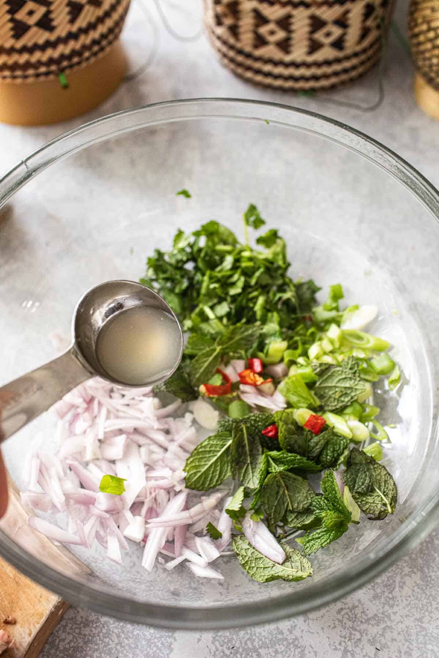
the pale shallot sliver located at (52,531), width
7 millimetres
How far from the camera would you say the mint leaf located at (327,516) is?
491 millimetres
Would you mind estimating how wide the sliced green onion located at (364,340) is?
8 millimetres
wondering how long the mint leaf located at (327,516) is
43 millimetres
